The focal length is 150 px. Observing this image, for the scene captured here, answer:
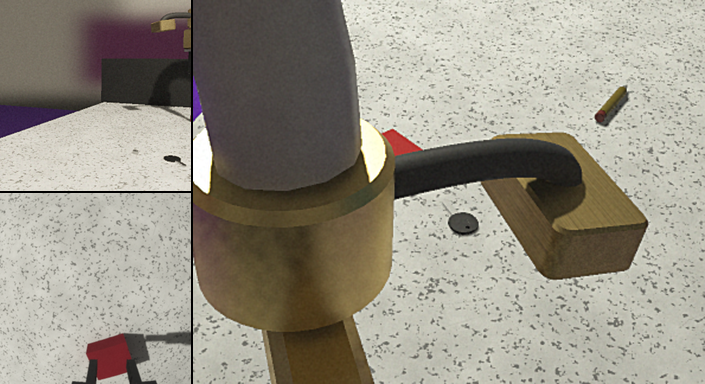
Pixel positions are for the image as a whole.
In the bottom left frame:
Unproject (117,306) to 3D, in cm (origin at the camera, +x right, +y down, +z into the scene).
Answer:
(3.4, 2.9, 23.3)

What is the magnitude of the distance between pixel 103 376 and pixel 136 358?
0.07 m

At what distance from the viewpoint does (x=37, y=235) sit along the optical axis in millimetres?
226

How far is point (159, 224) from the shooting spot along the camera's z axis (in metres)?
0.22

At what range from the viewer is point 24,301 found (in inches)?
9.39

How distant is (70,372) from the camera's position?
251mm

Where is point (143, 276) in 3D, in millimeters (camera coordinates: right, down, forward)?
(76, -19, 226)

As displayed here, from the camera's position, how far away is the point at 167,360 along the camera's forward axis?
241 mm

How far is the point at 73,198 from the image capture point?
0.22 m

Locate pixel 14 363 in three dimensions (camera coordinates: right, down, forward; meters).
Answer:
(-0.171, 0.155, 0.255)

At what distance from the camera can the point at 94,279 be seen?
23.0cm

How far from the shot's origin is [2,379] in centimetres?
26.3

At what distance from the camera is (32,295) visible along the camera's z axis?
0.776 feet
